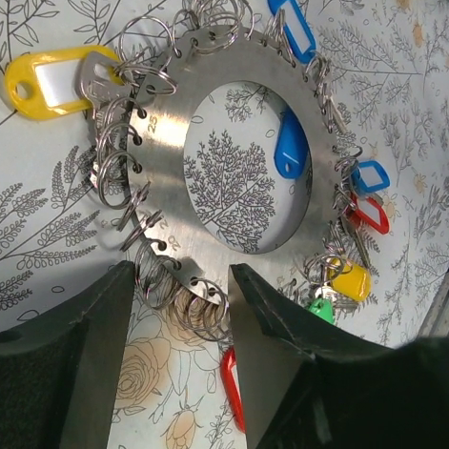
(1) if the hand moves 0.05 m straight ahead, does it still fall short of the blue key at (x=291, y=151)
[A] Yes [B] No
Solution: A
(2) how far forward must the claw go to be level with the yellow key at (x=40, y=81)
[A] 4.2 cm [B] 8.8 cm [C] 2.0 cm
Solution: A
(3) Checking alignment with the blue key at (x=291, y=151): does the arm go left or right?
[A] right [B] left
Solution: A
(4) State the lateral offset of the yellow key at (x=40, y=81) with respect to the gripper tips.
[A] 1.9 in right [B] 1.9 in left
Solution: B
